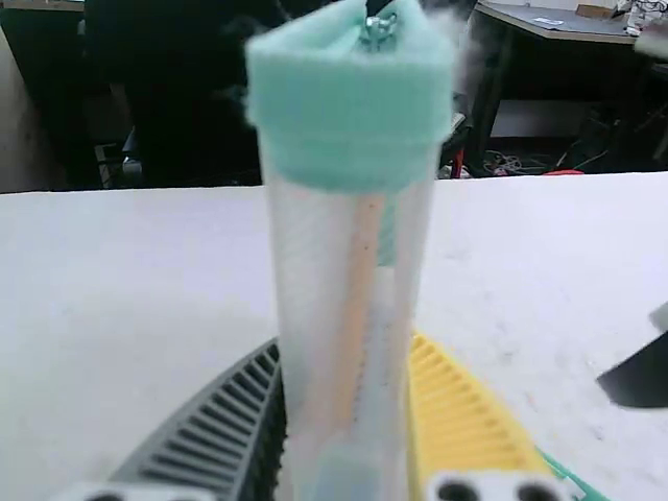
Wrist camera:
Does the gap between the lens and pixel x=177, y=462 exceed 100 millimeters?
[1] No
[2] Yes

1

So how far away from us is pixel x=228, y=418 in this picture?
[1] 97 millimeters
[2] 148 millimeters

1

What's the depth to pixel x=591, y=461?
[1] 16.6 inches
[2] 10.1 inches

2

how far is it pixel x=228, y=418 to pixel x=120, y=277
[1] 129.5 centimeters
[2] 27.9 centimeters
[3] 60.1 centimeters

2

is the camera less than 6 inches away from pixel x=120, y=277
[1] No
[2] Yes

1

